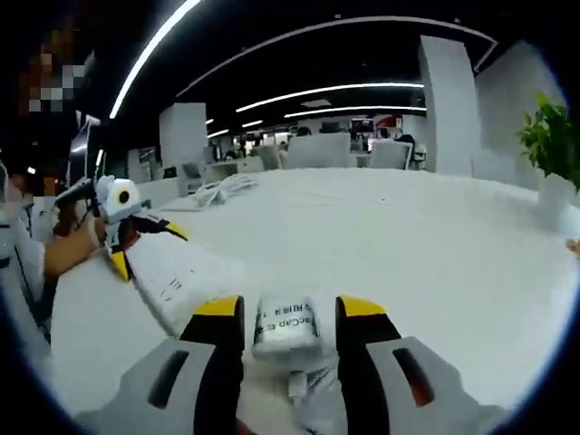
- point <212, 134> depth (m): 5.158
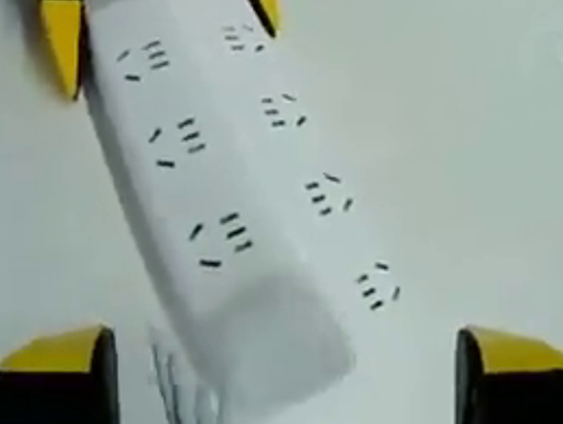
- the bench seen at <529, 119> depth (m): 0.319
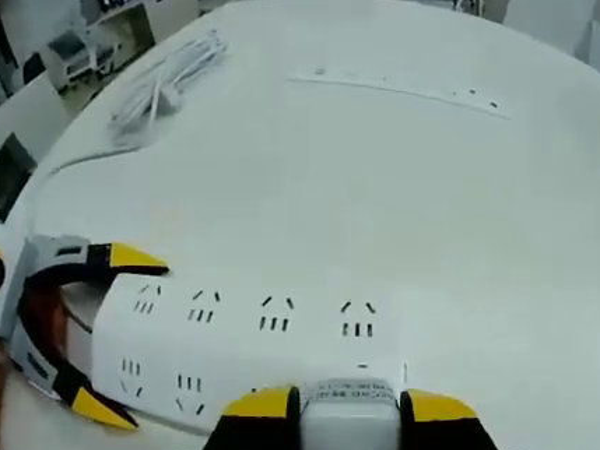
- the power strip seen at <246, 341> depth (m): 0.161
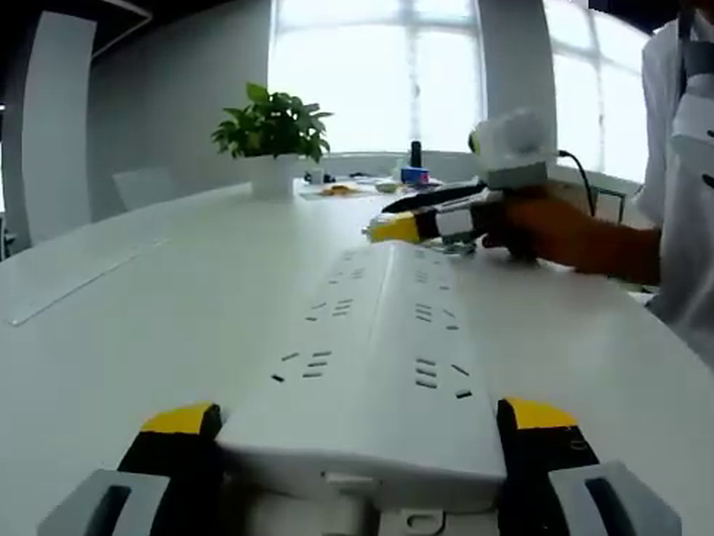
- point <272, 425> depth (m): 0.084
